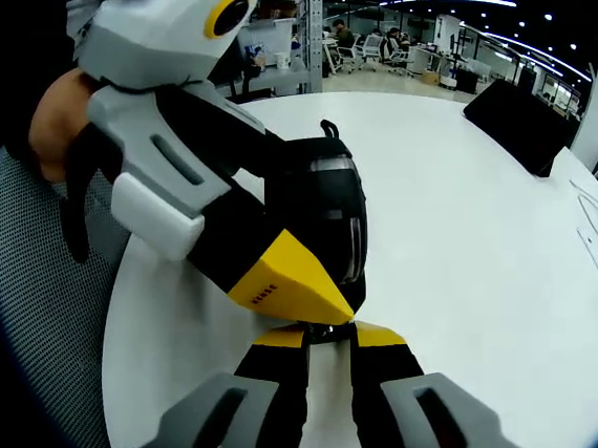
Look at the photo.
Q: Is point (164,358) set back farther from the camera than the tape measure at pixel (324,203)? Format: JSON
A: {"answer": true}
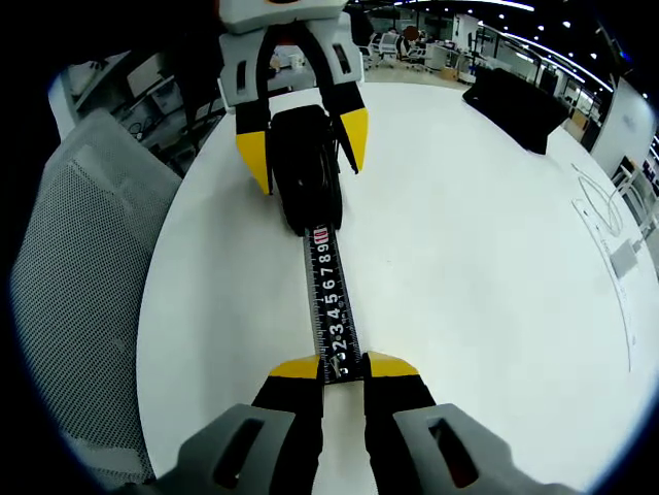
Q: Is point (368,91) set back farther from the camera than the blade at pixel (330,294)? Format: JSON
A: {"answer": true}
